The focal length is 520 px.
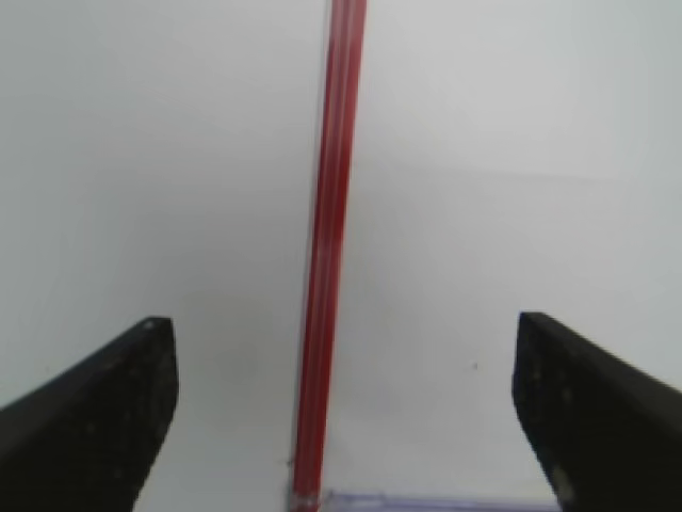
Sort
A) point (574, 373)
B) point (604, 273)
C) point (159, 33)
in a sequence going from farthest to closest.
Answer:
point (604, 273) > point (159, 33) > point (574, 373)

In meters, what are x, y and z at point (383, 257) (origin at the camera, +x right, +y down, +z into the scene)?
(0.014, 0.009, 0.180)

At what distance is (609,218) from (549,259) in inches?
0.93

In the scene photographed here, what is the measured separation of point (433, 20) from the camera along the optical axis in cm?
15.8

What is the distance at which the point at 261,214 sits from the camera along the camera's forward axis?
0.17 meters

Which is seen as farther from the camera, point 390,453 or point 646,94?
point 390,453

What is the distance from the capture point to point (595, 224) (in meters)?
0.18

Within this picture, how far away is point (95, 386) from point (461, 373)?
139 mm

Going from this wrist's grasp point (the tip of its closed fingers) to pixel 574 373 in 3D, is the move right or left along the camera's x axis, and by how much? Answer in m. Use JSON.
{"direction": "right", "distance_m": 0.040}

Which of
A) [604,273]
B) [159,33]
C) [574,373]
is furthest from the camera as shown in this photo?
[604,273]

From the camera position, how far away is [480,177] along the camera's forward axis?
17.2cm

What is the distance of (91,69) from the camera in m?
0.16

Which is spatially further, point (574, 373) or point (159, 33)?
point (159, 33)

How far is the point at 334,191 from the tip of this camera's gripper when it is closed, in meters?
0.07

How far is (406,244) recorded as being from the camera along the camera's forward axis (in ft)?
0.59

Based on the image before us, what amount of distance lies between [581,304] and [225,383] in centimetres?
13.1

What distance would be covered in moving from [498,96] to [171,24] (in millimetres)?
103

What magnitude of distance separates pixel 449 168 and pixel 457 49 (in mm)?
36

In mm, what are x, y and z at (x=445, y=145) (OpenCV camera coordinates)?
(34, -28, 169)

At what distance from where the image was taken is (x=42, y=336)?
0.19 m

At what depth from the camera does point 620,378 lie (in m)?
0.09

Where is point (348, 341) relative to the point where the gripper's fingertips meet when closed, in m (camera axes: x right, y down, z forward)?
(0.001, 0.012, 0.068)

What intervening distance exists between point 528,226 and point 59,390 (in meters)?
0.14

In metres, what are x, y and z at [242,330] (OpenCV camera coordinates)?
(-0.036, 0.035, 0.187)

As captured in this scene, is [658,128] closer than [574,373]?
No

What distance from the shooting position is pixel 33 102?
0.539 feet

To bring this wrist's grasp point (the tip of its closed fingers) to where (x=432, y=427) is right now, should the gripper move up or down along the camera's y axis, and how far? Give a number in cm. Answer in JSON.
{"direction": "down", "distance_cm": 4.6}
